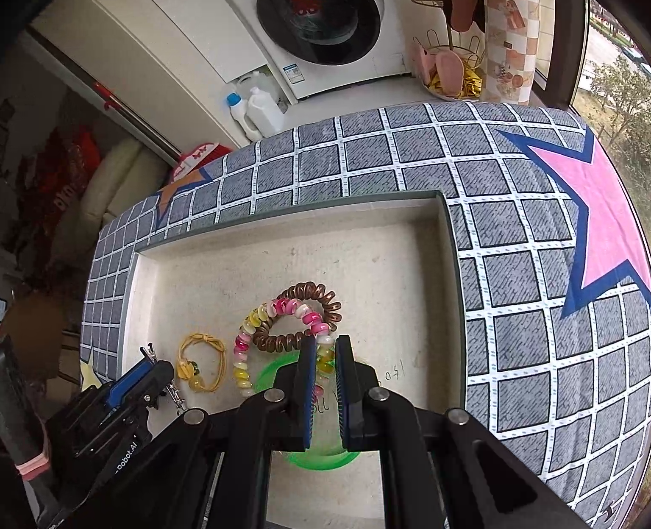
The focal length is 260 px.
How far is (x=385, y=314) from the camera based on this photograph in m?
0.15

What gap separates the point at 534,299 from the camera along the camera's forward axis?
125mm

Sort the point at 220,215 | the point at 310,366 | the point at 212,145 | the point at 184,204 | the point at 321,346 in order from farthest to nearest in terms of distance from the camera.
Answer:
the point at 212,145
the point at 184,204
the point at 220,215
the point at 321,346
the point at 310,366

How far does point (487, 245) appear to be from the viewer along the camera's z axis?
0.15m

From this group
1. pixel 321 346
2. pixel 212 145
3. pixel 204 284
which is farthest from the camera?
pixel 212 145

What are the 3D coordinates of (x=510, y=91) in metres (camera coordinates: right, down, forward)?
(0.577, -0.554, 0.525)

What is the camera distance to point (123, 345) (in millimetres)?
198

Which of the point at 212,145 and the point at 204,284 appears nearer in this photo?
the point at 204,284

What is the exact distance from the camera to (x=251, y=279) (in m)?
0.20

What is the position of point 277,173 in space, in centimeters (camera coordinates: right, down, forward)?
(-4.3, -8.4, 22.7)

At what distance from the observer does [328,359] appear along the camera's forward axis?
0.406 feet

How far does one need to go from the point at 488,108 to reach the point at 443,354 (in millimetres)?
220

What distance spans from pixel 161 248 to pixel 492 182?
0.968 feet

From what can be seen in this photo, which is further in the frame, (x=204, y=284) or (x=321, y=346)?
(x=204, y=284)

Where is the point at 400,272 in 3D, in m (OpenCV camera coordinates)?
(0.047, 0.005, 0.160)

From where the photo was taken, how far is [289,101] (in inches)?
45.72

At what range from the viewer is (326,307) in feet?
0.50

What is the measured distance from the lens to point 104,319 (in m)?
0.28

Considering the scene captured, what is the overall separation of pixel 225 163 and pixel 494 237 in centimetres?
26.6

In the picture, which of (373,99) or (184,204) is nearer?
(184,204)

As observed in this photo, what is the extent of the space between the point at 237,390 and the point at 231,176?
0.20 m

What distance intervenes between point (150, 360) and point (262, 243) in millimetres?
134

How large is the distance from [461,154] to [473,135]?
1.02 inches
